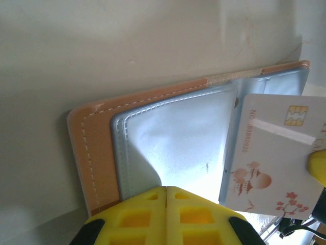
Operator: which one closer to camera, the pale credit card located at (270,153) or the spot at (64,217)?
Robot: The spot at (64,217)
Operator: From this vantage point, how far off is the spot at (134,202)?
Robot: About 75 millimetres
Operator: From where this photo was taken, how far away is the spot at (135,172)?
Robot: About 78 millimetres
